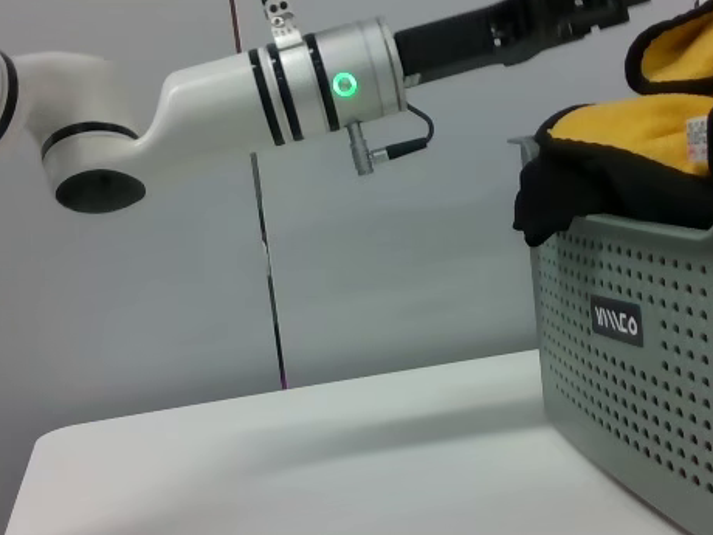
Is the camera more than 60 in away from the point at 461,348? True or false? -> False
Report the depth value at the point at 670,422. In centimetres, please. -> 45.6 cm
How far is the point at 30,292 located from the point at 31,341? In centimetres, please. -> 4.3 cm
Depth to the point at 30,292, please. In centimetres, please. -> 80.1 cm
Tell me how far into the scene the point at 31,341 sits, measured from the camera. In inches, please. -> 31.7 in
